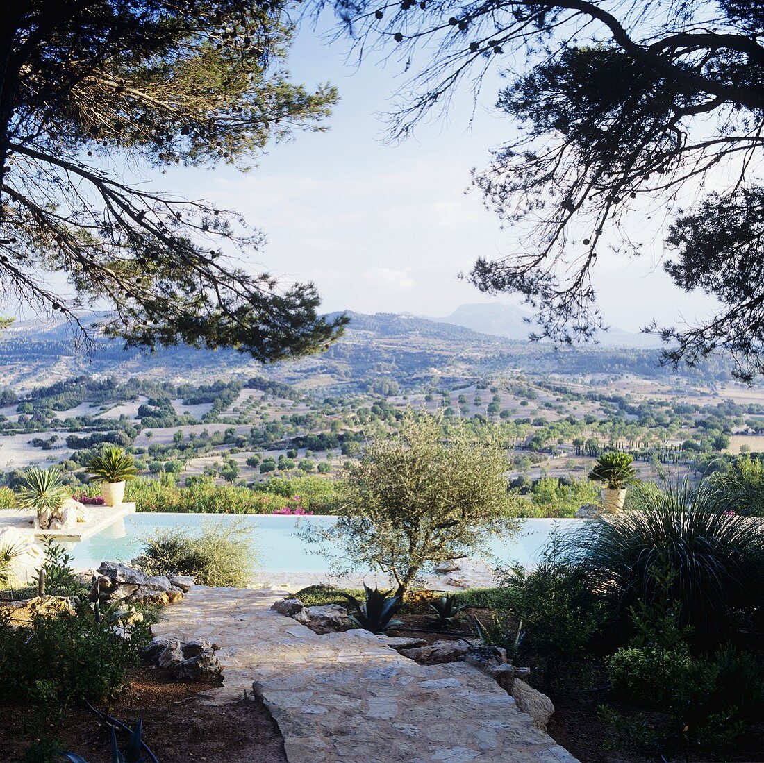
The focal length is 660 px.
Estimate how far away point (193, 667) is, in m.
4.125
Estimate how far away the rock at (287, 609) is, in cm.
625.0
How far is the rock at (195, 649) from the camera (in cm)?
443.8
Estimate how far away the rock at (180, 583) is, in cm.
709.8
